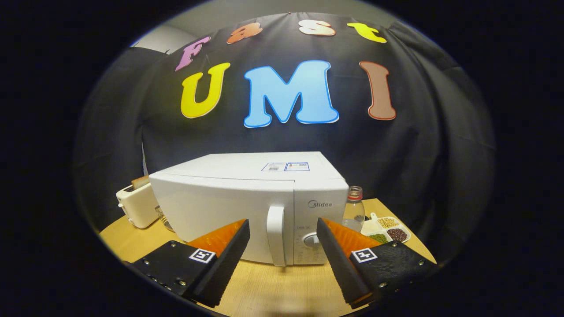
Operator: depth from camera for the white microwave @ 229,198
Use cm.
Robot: 17.9 cm
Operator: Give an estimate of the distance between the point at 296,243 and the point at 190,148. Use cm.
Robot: 66.1 cm
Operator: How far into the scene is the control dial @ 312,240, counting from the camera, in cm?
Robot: 18.7 cm
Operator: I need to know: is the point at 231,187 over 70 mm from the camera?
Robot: yes
